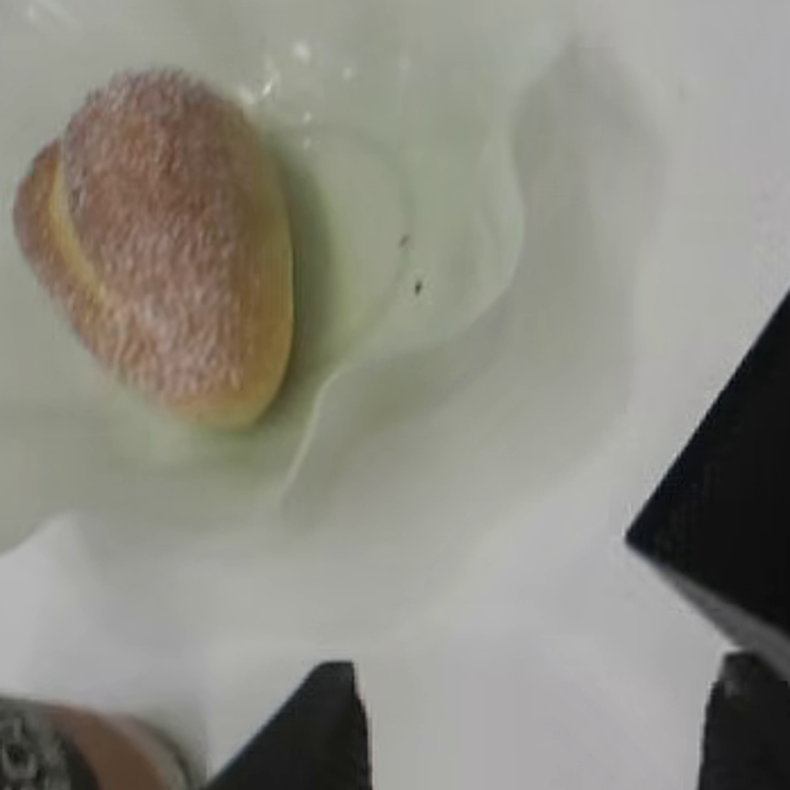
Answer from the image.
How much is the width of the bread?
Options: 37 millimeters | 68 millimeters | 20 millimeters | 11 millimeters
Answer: 68 millimeters
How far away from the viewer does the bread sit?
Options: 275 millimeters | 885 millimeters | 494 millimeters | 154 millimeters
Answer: 275 millimeters
